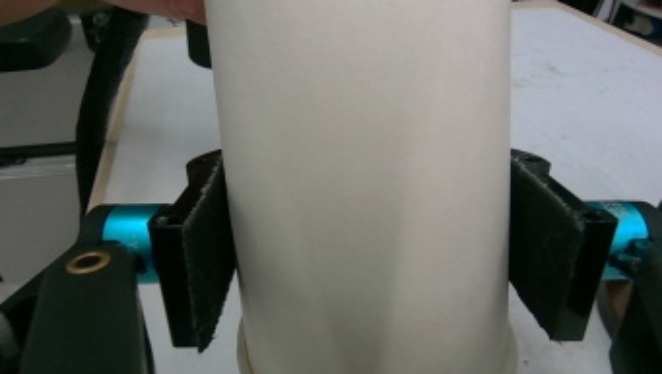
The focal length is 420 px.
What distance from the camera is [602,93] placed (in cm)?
36.0

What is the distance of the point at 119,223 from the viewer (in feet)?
0.27

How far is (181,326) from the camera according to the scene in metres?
0.08

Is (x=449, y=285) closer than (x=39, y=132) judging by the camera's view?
Yes

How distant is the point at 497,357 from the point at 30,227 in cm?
149.5

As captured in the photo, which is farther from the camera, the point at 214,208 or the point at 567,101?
the point at 567,101

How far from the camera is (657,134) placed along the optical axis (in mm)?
309

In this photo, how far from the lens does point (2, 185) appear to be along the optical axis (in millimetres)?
1404

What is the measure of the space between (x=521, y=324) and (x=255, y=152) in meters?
0.16

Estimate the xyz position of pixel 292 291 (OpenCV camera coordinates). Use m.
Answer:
(-0.007, 0.020, 0.079)

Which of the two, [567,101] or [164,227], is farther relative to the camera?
[567,101]

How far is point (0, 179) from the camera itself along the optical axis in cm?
142.9

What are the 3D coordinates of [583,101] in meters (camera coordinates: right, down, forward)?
(0.207, -0.070, 0.347)

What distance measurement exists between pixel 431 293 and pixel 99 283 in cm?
5.5

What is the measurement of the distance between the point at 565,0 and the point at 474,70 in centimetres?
147.9

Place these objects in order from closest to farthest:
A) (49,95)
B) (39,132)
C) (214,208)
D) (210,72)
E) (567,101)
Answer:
1. (214,208)
2. (567,101)
3. (210,72)
4. (39,132)
5. (49,95)

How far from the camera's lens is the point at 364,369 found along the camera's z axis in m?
0.08

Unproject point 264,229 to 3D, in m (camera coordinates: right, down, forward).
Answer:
(-0.012, 0.008, 0.080)

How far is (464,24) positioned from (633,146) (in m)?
0.30

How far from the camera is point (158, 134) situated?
0.30 m

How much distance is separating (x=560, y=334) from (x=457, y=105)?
1.99 inches

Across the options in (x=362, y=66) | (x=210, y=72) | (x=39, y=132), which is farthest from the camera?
(x=39, y=132)

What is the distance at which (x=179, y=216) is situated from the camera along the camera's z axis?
0.08m
